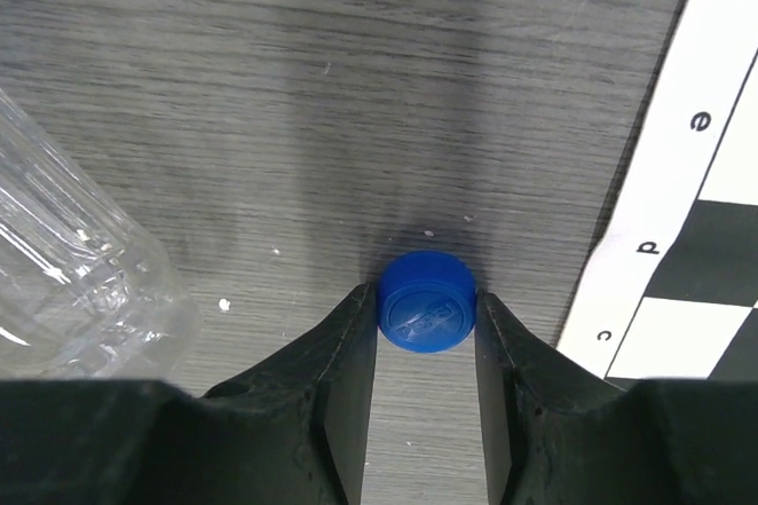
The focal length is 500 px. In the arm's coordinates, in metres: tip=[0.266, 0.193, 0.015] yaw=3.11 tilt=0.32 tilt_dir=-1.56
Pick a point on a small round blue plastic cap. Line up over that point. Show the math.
Small round blue plastic cap: pixel (427, 286)
Spot straight below the gripper: (425, 301)
Gap right in the picture ≈ 0.001 m
Gap up in the picture ≈ 0.012 m
Picture right, in the arm's axes = (cos(yaw), sin(yaw)) = (cos(3.11), sin(3.11)) = (-1.000, 0.032)
Picture up, in the arm's axes = (-sin(yaw), cos(yaw)) = (-0.032, -1.000)
Move = gap right × picture right + gap up × picture up = 0.001 × (-1.000, 0.032) + 0.012 × (-0.032, -1.000) = (-0.001, -0.012) m
Target = tip + move = (0.266, 0.193) + (-0.001, -0.012) = (0.265, 0.181) m
Distance to move = √((-0.001)² + (-0.012)²) = 0.012 m
Lined up already (within 0.02 m)? 0.012 < 0.02, so yes
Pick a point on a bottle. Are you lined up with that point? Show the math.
Bottle: pixel (73, 307)
Spot straight below the gripper: (425, 301)
Gap right in the picture ≈ -0.113 m
Gap up in the picture ≈ -0.007 m
Picture right, in the arm's axes = (cos(yaw), sin(yaw)) = (cos(3.11), sin(3.11)) = (-1.000, 0.032)
Picture up, in the arm's axes = (-sin(yaw), cos(yaw)) = (-0.032, -1.000)
Move = gap right × picture right + gap up × picture up = -0.113 × (-1.000, 0.032) + (-0.007) × (-0.032, -1.000) = (0.113, 0.003) m
Target = tip + move = (0.266, 0.193) + (0.113, 0.003) = (0.379, 0.196) m
Distance to move = √(0.113² + 0.003²) = 0.113 m
Lined up (within 0.02 m)? 0.113 ≥ 0.02, so no
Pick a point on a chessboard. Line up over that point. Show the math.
Chessboard: pixel (748, 284)
Spot straight below the gripper: (425, 301)
Gap right in the picture ≈ 0.098 m
Gap up in the picture ≈ 0.005 m
Picture right, in the arm's axes = (cos(yaw), sin(yaw)) = (cos(3.11), sin(3.11)) = (-1.000, 0.032)
Picture up, in the arm's axes = (-sin(yaw), cos(yaw)) = (-0.032, -1.000)
Move = gap right × picture right + gap up × picture up = 0.098 × (-1.000, 0.032) + 0.005 × (-0.032, -1.000) = (-0.098, -0.002) m
Target = tip + move = (0.266, 0.193) + (-0.098, -0.002) = (0.168, 0.191) m
Distance to move = √((-0.098)² + (-0.002)²) = 0.098 m
Lined up already (within 0.02 m)? 0.098 ≥ 0.02, so no
